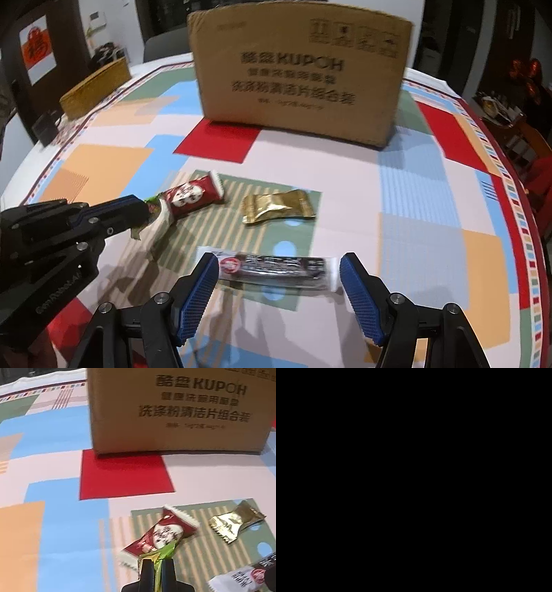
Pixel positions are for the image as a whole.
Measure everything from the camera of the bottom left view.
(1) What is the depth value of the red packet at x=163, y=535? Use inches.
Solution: 6.3 in.
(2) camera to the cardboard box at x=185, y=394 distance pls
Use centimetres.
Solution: 21.4 cm.
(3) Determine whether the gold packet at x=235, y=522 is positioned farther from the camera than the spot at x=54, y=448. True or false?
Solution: False.
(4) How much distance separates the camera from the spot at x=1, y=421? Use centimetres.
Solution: 35.5 cm.
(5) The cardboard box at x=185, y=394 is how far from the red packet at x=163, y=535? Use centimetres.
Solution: 14.4 cm.
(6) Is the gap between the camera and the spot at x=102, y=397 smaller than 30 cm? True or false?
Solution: True.
